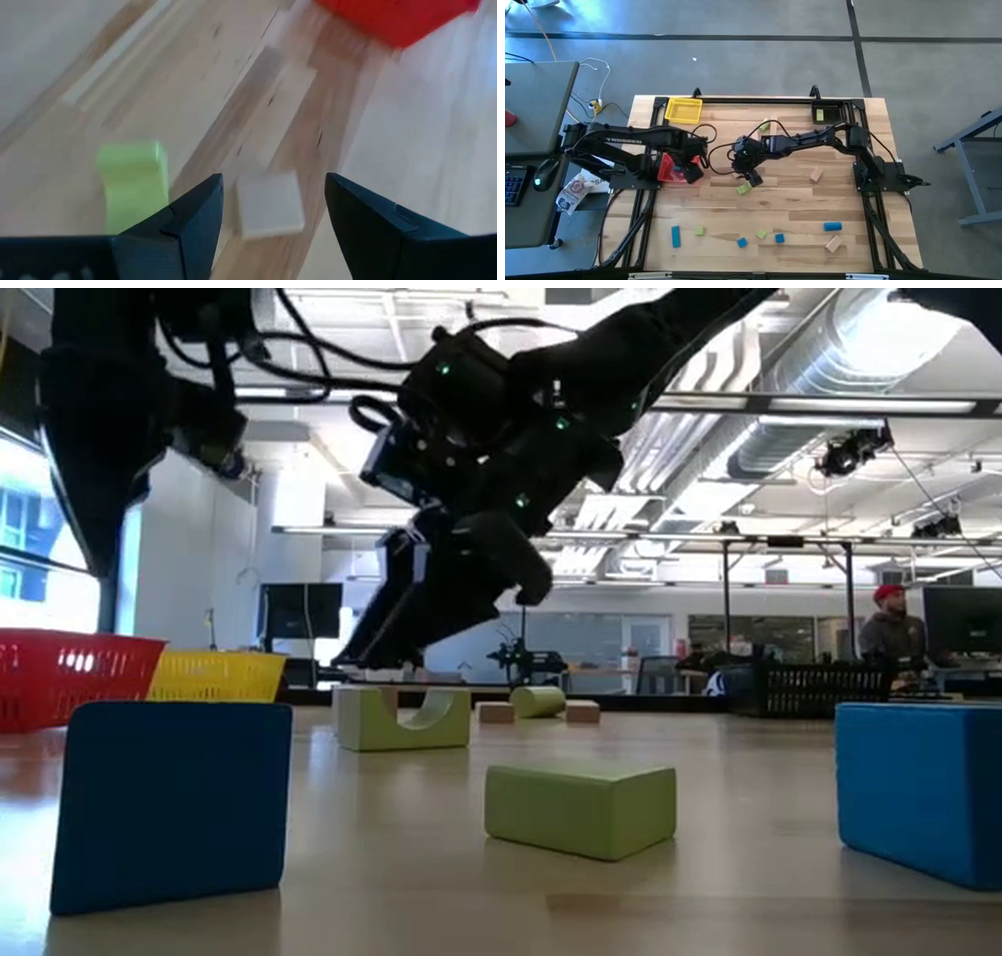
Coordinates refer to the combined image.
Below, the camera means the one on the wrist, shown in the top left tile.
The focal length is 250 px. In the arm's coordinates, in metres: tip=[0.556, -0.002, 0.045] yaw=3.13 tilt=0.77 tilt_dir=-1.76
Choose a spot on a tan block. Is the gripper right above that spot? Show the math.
Tan block: at (269, 203)
Spot straight below the gripper: (258, 200)
Error right in the image ~ 0.007 m
Error up in the image ~ -0.003 m
Image right, in the arm's axes = (cos(yaw), sin(yaw)) = (cos(3.13), sin(3.13)) = (-1.000, 0.012)
Image up, in the arm's axes = (-sin(yaw), cos(yaw)) = (-0.012, -1.000)
Move = error right * image right + error up * image up = 0.007 * (-1.000, 0.012) + (-0.003) * (-0.012, -1.000) = (-0.007, 0.003) m
Goal = tip + move = (0.556, -0.002) + (-0.007, 0.003) = (0.549, 0.001) m
Length of the move = sqrt((-0.007)**2 + 0.003**2) = 0.008 m
Lined up (within 0.02 m)? 0.008 < 0.02, so yes
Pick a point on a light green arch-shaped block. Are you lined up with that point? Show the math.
Light green arch-shaped block: at (133, 183)
Spot straight below the gripper: (258, 200)
Error right in the image ~ -0.067 m
Error up in the image ~ 0.002 m
Image right, in the arm's axes = (cos(yaw), sin(yaw)) = (cos(3.13), sin(3.13)) = (-1.000, 0.012)
Image up, in the arm's axes = (-sin(yaw), cos(yaw)) = (-0.012, -1.000)
Move = error right * image right + error up * image up = -0.067 * (-1.000, 0.012) + 0.002 * (-0.012, -1.000) = (0.067, -0.003) m
Goal = tip + move = (0.556, -0.002) + (0.067, -0.003) = (0.623, -0.005) m
Length of the move = sqrt(0.067**2 + (-0.003)**2) = 0.067 m
Lined up (within 0.02 m)? 0.067 >= 0.02, so no
